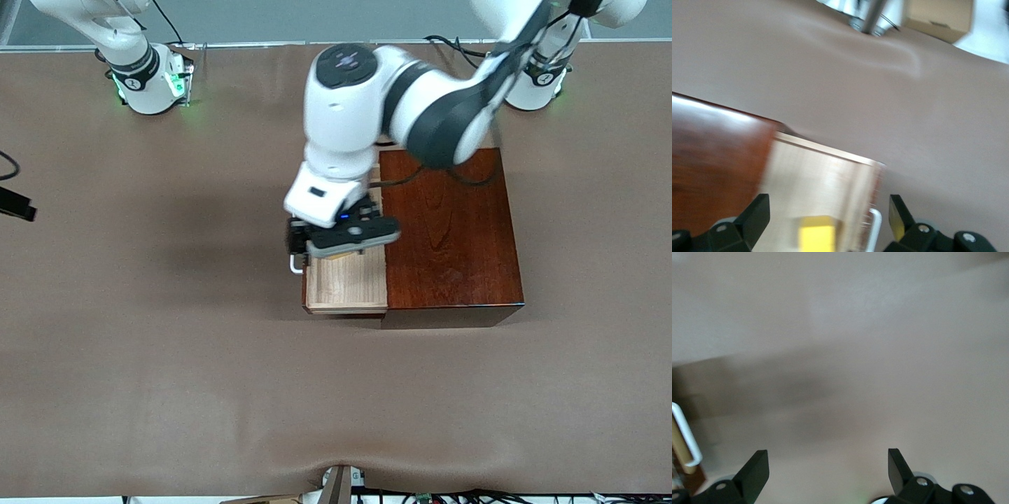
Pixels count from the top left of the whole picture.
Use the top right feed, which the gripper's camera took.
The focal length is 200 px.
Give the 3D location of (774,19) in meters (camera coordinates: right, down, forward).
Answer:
(-0.170, -0.272, 0.505)

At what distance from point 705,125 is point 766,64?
27.7cm

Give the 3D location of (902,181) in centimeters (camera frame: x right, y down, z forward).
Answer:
(15.0, 13.3, 50.4)

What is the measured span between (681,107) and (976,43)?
27.22 inches

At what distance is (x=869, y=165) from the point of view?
1.084ft

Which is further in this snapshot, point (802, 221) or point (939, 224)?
point (939, 224)

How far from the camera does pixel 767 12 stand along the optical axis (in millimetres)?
505

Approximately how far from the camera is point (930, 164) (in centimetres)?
51.8

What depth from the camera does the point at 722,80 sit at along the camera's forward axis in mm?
474

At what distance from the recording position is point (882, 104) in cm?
51.8

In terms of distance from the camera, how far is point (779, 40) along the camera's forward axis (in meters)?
0.50

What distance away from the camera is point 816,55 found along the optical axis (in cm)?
51.0

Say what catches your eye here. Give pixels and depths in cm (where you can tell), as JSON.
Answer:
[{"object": "cardboard box", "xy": [938, 18], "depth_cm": 52.2}, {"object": "yellow block", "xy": [817, 234], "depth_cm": 31.6}, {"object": "handle", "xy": [874, 231]}, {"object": "drawer floor", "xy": [814, 179], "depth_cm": 36.1}]

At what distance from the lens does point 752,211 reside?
0.12 metres

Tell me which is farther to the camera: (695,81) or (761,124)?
(695,81)

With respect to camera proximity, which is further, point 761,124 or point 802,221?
point 802,221

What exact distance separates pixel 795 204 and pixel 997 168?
0.53 m

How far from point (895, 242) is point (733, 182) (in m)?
0.24
